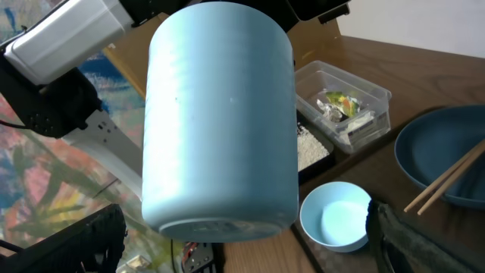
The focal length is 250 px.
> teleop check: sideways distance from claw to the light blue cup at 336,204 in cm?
17.4 cm right
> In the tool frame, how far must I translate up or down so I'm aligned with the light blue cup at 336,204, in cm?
23.2 cm down
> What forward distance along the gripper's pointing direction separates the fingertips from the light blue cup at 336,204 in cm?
~28.7 cm
